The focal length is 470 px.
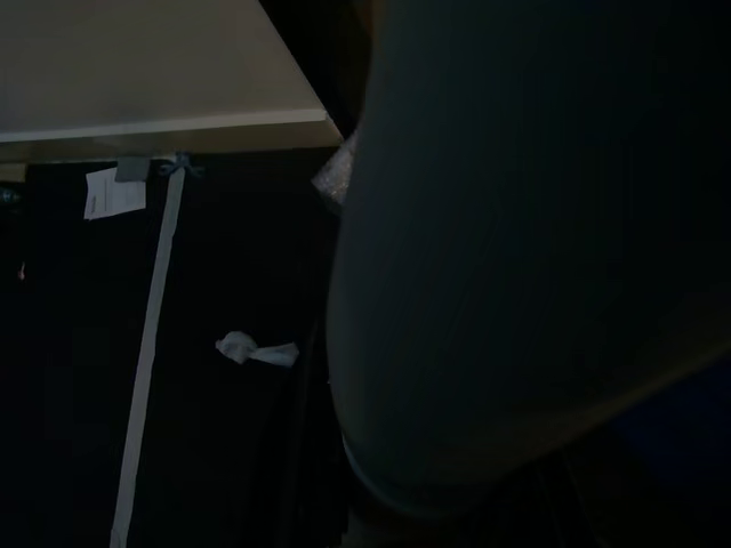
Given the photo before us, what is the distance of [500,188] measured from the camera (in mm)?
42

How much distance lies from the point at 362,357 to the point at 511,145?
34mm

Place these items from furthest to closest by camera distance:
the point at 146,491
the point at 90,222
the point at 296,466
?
the point at 90,222
the point at 146,491
the point at 296,466

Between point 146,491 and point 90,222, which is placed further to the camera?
point 90,222

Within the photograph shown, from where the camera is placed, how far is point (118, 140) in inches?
31.63

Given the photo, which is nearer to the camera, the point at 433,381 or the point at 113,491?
the point at 433,381

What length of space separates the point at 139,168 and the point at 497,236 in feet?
3.025

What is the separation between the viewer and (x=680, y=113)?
0.121 feet

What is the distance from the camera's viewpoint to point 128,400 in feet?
2.536

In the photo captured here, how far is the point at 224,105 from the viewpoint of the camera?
0.682 metres

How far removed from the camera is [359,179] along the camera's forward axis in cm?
5.4

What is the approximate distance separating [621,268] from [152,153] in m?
0.912

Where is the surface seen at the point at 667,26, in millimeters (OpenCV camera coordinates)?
(23, -18, 34)

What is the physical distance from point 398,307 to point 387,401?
0.051 feet

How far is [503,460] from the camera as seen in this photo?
6.8 centimetres

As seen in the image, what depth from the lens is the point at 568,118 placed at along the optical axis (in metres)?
0.038

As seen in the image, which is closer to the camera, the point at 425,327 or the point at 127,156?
the point at 425,327

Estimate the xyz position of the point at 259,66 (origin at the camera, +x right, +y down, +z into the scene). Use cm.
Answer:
(-13.2, -25.7, 58.3)

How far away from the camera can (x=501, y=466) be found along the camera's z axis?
0.226 feet

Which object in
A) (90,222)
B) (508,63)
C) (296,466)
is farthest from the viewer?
(90,222)

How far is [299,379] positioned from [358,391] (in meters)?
0.012

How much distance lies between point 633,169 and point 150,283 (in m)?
0.860

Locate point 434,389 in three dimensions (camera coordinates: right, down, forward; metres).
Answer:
(0.009, 0.015, 0.057)
